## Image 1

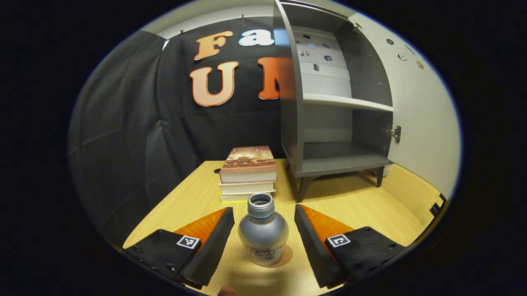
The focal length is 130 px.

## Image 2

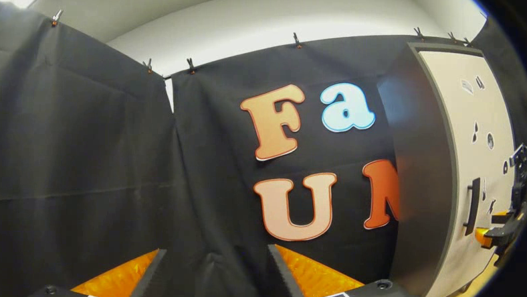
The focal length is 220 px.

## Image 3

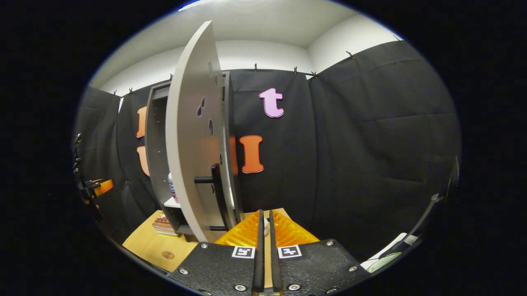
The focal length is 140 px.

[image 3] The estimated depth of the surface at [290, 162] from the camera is 1057 millimetres.
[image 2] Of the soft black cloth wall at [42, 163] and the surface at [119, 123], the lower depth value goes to the soft black cloth wall at [42, 163].
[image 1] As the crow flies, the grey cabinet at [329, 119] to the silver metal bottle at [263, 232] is 586 millimetres.
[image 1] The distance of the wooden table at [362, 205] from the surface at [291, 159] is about 294 millimetres.
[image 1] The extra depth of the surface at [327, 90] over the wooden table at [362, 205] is 224 millimetres.
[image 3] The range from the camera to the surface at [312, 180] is 1101 millimetres.
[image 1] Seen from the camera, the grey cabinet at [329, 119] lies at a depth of 539 millimetres.
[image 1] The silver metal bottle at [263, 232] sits 117 millimetres from the camera.
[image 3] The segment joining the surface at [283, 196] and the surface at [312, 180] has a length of 309 millimetres.
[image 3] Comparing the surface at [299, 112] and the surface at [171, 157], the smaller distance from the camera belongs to the surface at [171, 157].
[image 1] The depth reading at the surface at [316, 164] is 340 millimetres.
